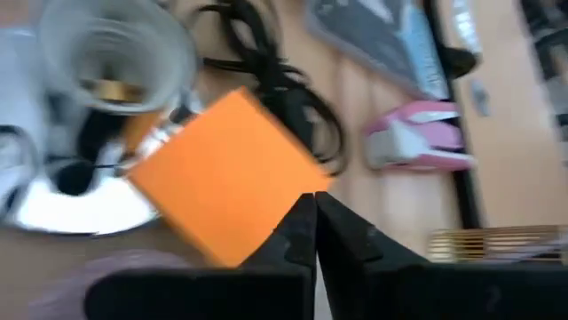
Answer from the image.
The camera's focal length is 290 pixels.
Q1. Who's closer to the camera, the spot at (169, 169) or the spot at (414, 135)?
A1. The spot at (169, 169) is the nearer one.

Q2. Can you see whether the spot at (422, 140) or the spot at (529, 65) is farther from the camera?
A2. The farther one is the spot at (529, 65).

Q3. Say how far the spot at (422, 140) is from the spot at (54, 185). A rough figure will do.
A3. Straight line: 257 millimeters.

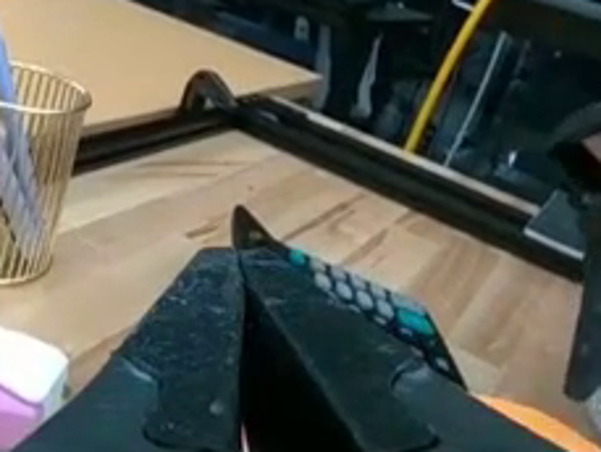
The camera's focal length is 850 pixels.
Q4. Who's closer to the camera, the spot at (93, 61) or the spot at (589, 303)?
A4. The spot at (589, 303) is the nearer one.

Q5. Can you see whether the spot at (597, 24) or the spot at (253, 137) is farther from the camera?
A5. The farther one is the spot at (597, 24).

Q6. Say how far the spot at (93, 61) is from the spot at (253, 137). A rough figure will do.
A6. Straight line: 221 millimeters.

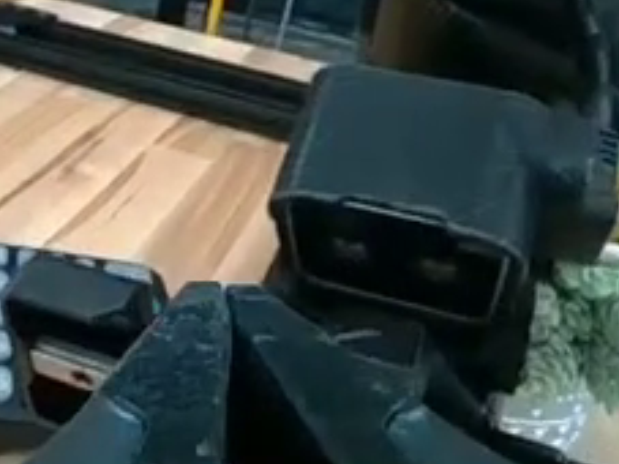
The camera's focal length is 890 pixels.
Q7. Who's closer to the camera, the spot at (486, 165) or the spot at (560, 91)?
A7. The spot at (486, 165) is the nearer one.

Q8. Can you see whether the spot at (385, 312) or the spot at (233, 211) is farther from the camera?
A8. The farther one is the spot at (233, 211).

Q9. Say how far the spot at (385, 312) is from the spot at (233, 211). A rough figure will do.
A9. Straight line: 318 millimeters.

